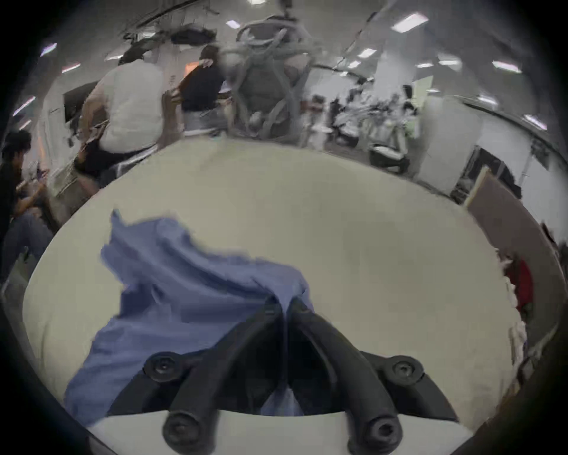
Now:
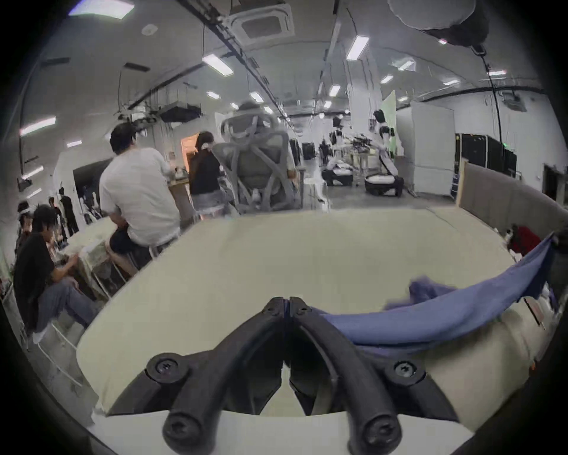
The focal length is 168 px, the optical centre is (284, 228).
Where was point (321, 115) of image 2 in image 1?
[344, 73]
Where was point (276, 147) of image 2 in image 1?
[296, 69]
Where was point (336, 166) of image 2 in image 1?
[344, 124]
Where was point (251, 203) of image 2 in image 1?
[248, 128]
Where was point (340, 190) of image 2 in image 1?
[341, 149]
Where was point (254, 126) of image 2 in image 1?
[279, 39]
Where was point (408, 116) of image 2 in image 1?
[437, 105]
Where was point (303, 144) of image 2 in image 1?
[314, 96]
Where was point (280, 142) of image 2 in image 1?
[302, 63]
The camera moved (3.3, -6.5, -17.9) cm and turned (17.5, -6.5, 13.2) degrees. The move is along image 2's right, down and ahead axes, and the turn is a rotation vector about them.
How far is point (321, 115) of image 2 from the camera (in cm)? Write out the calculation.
Same point in image 1: (344, 73)
Lens distortion: too large to triangulate
Estimated depth ~ 608.6 cm
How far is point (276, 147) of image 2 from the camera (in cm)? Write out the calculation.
Same point in image 1: (296, 69)
Lens distortion: too large to triangulate
Estimated depth ~ 94.8 cm
